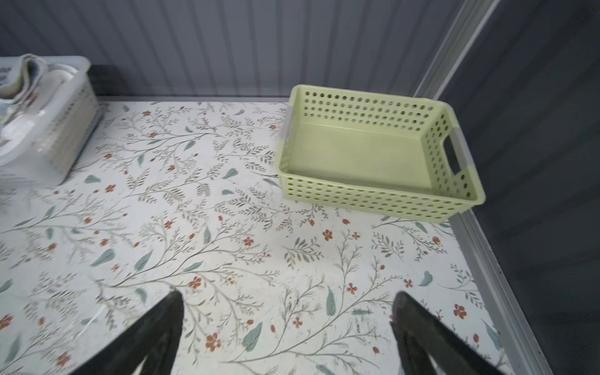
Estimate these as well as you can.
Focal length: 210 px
[request] Compare the green basket at (377, 153) with the surface at (40, 343): which one is closer to the camera? Return JSON.
[reply] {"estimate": "surface at (40, 343)"}
[request] If you measured straight from the green basket at (377, 153) to the surface at (40, 343) with a ruler, what would you get? (in mm) Return JSON.
[reply] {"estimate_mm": 575}
[request] What's the depth to the surface at (306, 27)? (in mm) Return JSON.
[reply] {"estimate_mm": 431}
[request] How far is the surface at (441, 127) located from the surface at (201, 155)? (in mm) Return JSON.
[reply] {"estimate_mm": 462}
[request] What is the distance between the camera and the surface at (201, 155)? (in mm) Return JSON.
[reply] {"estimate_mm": 428}
[request] Is the surface at (504, 336) more in the foreground than the surface at (441, 127)? Return JSON.
[reply] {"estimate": true}
[request] How far do you reckon the surface at (428, 140) is from the surface at (205, 37)? (in mm) Return JSON.
[reply] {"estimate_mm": 503}
